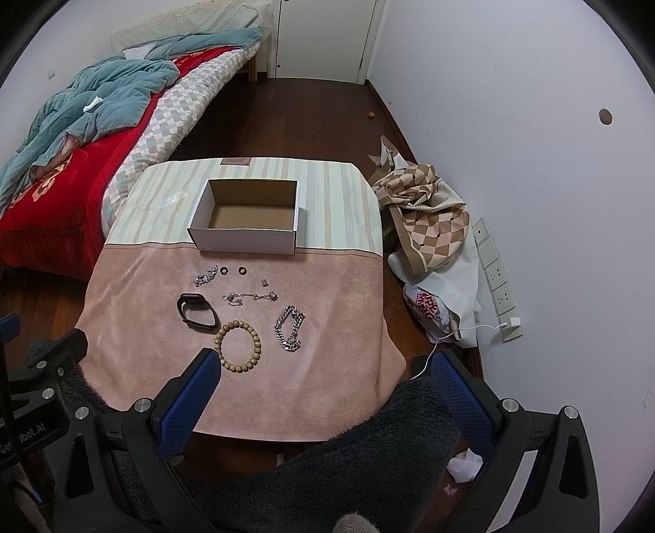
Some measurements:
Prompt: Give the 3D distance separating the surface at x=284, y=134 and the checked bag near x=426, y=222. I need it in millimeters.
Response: 1004 mm.

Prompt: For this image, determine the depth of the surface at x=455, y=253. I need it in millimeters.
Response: 810 mm.

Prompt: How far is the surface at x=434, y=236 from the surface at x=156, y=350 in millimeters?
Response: 849 mm.

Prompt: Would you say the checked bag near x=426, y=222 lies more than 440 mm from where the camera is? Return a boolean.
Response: True

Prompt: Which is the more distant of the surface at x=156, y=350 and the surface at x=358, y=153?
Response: The surface at x=358, y=153.

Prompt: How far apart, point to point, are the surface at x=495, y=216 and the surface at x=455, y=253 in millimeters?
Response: 203 mm.

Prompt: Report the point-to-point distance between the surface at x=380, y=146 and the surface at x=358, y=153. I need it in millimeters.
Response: 190 mm.

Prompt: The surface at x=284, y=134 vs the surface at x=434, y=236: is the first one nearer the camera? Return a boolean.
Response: False

